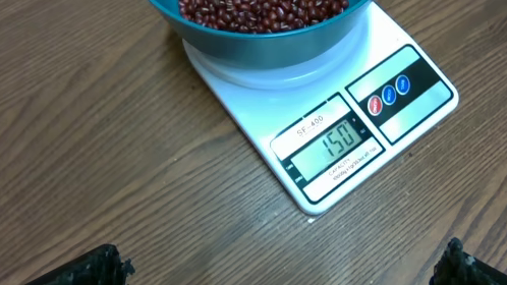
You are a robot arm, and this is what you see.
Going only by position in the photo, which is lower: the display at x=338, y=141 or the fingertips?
the fingertips
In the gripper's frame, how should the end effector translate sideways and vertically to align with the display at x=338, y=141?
39 mm to the right, 30 mm down
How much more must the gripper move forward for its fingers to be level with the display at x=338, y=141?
146 mm
